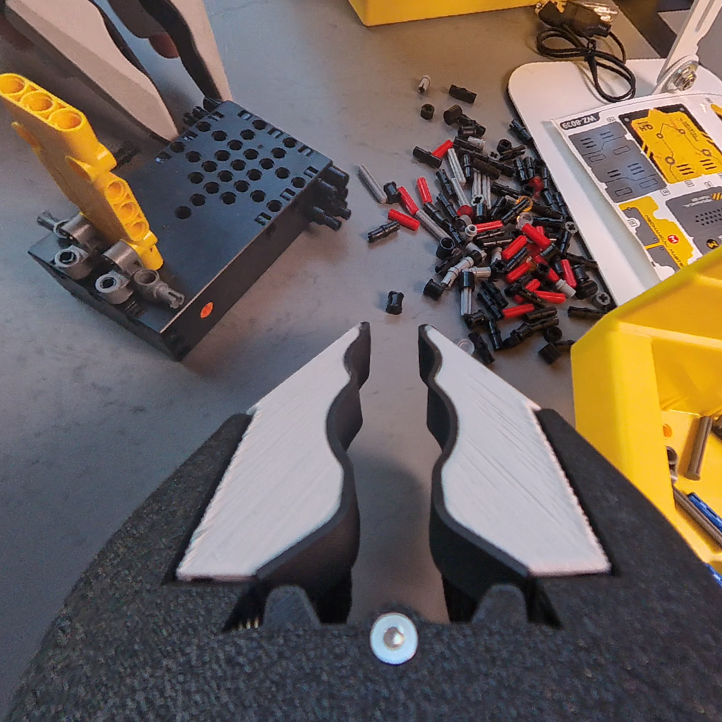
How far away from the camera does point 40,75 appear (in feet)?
0.730

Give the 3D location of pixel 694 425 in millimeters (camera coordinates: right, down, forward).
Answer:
(151, 29, 173)

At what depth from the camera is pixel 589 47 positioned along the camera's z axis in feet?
0.839

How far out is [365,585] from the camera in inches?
5.66

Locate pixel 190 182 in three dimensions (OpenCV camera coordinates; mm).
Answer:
(-66, -71, 174)

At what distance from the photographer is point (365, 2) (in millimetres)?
249

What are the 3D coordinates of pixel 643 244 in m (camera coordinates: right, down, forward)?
(0.147, -0.060, 0.203)

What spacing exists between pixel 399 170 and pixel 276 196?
0.258 feet

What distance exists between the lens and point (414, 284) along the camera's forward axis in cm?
19.4

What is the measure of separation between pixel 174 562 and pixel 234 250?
0.123m

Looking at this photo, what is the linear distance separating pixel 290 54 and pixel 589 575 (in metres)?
0.288

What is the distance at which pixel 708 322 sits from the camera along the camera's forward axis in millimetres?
124

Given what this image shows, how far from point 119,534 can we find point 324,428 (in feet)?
0.130

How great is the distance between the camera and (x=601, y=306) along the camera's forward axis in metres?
0.194

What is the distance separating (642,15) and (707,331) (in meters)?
0.322

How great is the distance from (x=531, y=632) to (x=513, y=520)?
2.0cm

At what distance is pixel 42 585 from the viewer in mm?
139

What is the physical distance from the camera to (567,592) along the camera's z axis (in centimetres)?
5.7
